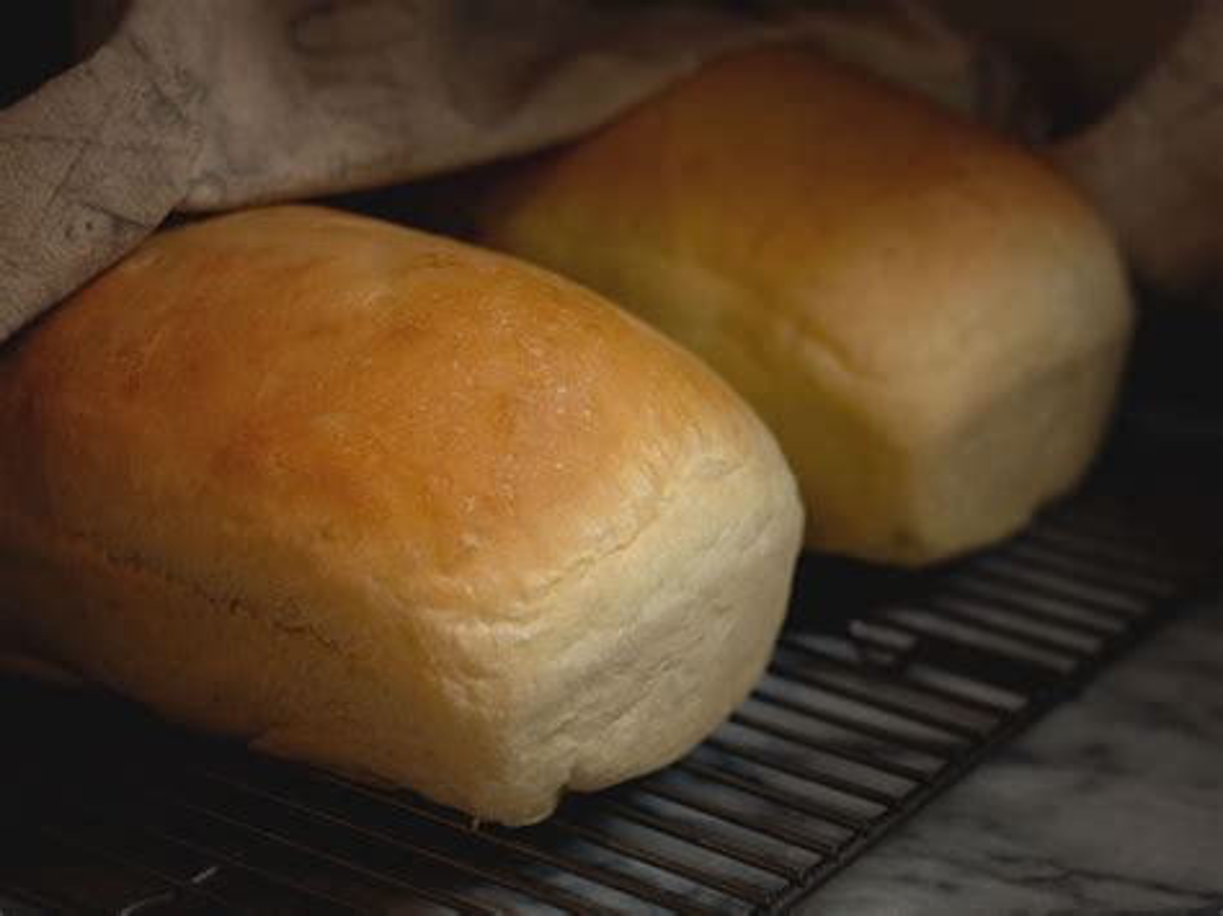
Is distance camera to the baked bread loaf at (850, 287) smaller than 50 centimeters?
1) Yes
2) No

2

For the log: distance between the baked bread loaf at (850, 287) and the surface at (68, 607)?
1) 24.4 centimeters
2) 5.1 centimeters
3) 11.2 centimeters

1

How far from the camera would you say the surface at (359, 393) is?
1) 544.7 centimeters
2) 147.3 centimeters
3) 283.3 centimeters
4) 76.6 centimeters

4

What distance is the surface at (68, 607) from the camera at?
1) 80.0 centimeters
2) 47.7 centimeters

1

